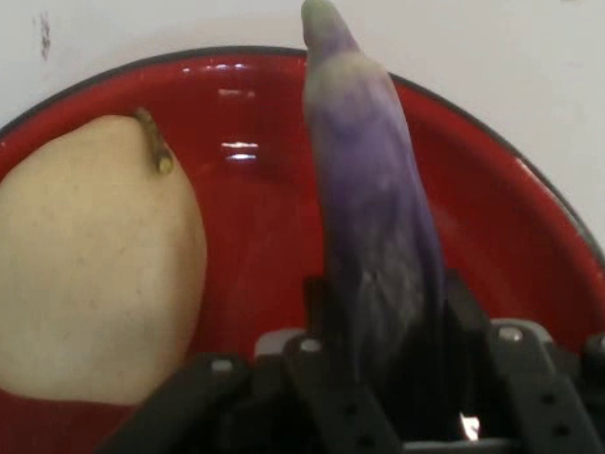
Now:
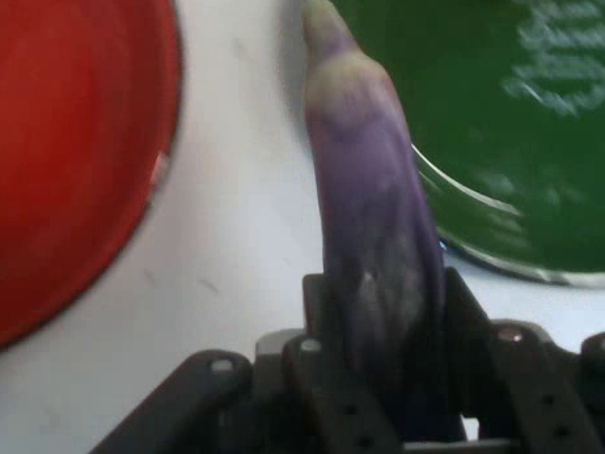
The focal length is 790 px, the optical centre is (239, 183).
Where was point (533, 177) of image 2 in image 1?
out of view
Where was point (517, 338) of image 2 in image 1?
on the gripper
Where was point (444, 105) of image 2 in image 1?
out of view
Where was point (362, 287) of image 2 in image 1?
moved
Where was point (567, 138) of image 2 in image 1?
out of view
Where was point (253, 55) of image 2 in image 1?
out of view
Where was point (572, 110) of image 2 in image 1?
out of view
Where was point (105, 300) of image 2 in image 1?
out of view
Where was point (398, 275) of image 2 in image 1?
moved
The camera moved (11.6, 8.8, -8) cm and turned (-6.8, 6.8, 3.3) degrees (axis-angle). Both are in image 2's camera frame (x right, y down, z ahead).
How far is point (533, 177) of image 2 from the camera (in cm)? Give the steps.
In image 1: out of view, so can't triangulate
Depth ≈ 34.5 cm
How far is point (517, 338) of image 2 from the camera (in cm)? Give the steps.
In image 1: it moves with the camera, so can't triangulate
Depth ≈ 13.3 cm
